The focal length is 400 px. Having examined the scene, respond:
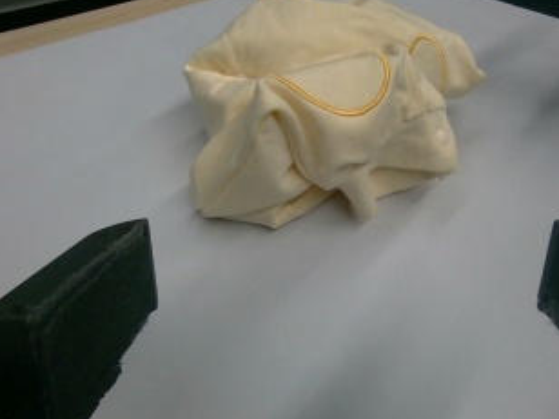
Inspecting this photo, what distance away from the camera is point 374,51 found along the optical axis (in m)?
0.196

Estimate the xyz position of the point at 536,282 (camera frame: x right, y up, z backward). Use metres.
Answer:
(0.139, -0.039, -0.201)

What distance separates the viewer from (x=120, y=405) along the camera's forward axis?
0.159m

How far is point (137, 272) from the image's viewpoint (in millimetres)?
80

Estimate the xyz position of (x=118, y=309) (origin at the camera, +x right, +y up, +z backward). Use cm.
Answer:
(-2.9, -1.8, -7.5)

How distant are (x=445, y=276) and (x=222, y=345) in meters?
0.118

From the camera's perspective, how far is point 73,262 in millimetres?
70

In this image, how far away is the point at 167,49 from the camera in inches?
14.19

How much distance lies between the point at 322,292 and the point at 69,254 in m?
0.139

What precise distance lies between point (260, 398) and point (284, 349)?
0.022 meters

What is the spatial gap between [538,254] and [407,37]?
5.86 inches

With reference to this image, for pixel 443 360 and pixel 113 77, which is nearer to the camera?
pixel 443 360

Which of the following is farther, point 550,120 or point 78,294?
point 550,120

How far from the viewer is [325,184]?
0.194 meters

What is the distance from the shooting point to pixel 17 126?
0.278 m

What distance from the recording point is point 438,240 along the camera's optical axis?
218mm

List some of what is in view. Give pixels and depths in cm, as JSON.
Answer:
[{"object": "ribbed cuff", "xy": [360, 194], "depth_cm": 20.5}]

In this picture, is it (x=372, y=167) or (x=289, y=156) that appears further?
(x=372, y=167)
